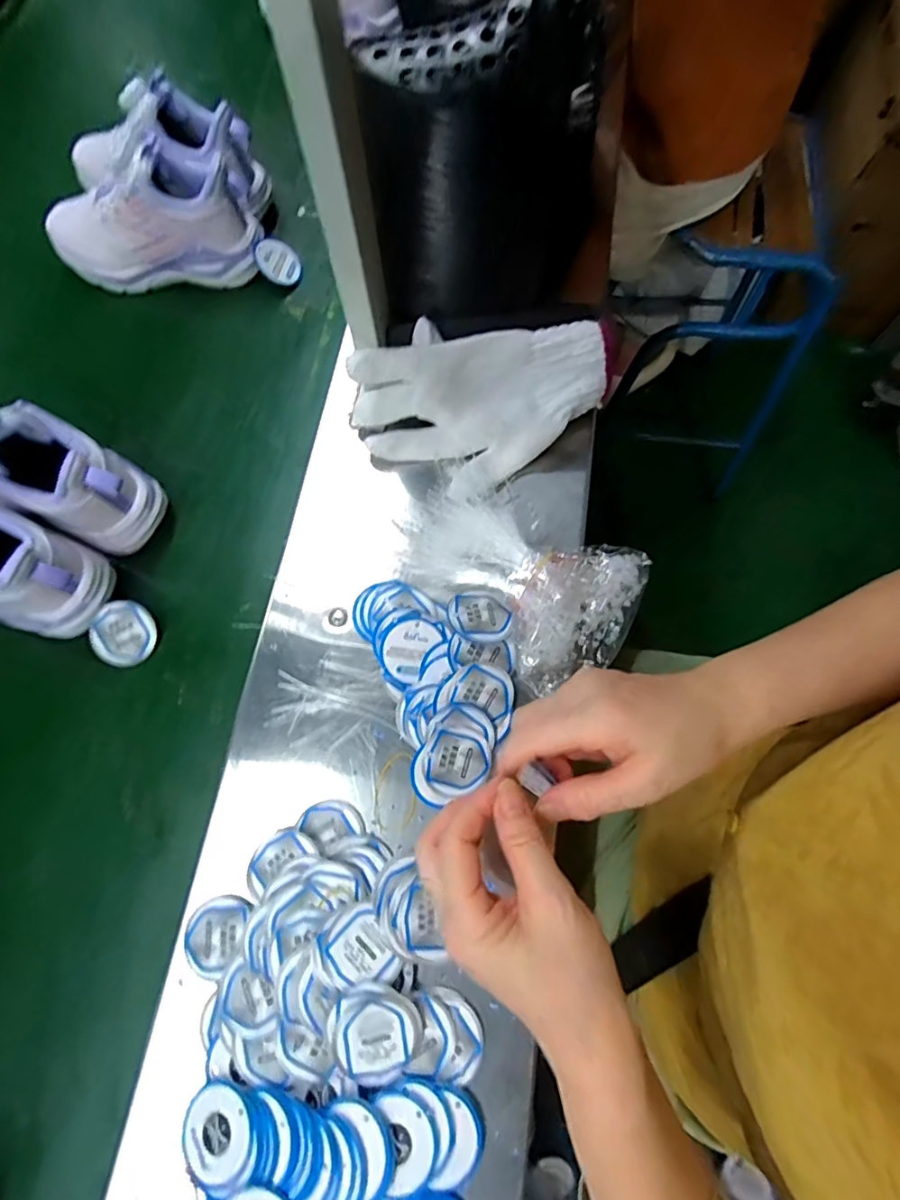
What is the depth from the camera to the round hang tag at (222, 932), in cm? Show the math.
Edges: (229, 895), (203, 978)
Physical span across the view ≈ 5.7 cm
Apparent span = √((229 − 203)² + (978 − 895)²) = 87 px
Focal length ≈ 540 px
Distance from the camera = focal length × physical span ÷ apparent span = 540 × 5.7 ÷ 87 = 35.4 cm
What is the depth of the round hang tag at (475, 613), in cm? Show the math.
Edges: (446, 615), (512, 615)
Physical span across the view ≈ 4.9 cm
Apparent span = 512 − 446 = 66 px
Distance from the camera = focal length × physical span ÷ apparent span = 540 × 4.9 ÷ 66 = 40.1 cm
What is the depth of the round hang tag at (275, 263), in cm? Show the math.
Edges: (278, 239), (278, 286)
Physical span across the view ≈ 4.8 cm
Apparent span = 286 − 239 = 47 px
Distance from the camera = focal length × physical span ÷ apparent span = 540 × 4.8 ÷ 47 = 55.1 cm
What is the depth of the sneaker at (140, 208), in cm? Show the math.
Edges: (44, 230), (263, 231)
Physical span across the view ≈ 21.2 cm
Apparent span = √((263 − 44)² + (231 − 230)²) = 219 px
Distance from the camera = focal length × physical span ÷ apparent span = 540 × 21.2 ÷ 219 = 52.3 cm
